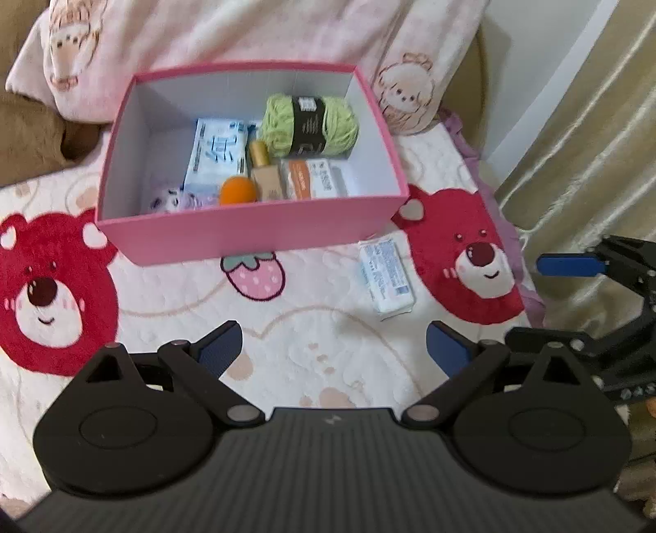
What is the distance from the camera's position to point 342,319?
0.318 m

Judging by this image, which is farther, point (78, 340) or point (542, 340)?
point (78, 340)

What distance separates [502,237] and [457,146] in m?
0.169

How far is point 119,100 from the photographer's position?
283mm

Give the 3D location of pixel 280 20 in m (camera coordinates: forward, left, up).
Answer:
(0.290, 0.061, 0.284)

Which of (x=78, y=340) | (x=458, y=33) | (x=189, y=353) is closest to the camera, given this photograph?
(x=189, y=353)

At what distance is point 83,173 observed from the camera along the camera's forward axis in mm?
302

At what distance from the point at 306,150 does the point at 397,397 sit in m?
0.304

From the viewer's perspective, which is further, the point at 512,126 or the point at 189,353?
the point at 512,126

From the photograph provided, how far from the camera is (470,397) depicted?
0.208ft

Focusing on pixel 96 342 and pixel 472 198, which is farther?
pixel 472 198

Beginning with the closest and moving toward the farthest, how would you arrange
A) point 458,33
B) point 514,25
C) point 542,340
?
point 542,340 < point 458,33 < point 514,25

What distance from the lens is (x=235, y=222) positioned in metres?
0.250

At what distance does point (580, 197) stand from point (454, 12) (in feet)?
1.601

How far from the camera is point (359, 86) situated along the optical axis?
338 mm

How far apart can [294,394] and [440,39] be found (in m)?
0.482

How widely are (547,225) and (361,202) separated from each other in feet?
2.021

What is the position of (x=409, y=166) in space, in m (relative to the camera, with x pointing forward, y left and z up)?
(0.427, -0.115, 0.128)

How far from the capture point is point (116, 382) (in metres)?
0.059

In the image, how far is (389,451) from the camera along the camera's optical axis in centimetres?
4.9

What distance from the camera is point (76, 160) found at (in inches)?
11.87

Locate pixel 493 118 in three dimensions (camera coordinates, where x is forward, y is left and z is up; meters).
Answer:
(0.746, -0.479, 0.400)

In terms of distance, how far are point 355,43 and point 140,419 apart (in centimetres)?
41.5
